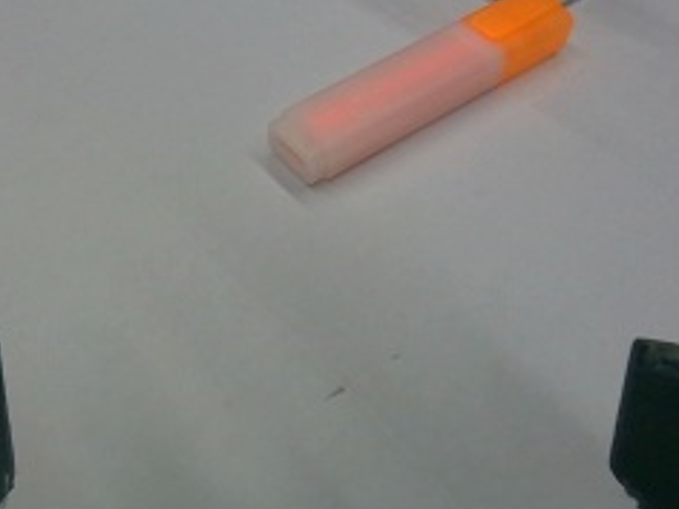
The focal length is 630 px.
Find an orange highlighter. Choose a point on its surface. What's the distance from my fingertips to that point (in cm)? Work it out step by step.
Where the fingertips would meet: at (304, 357), depth ≈ 11.2 cm
Orange highlighter: at (407, 90), depth ≈ 19.7 cm
Ahead = object depth − fingertip depth = 19.7 − 11.2 = 8.5 cm
Right of the fingertips ≈ 3.9 cm
Down from the fingertips ≈ -7.9 cm
Straight-line distance = √(ahead² + right² + down²) = √(8.5² + 3.9² + (-7.9)²) = 12.2 cm
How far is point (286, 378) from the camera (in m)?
0.164
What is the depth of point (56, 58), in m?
0.237
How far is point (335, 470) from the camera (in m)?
0.151
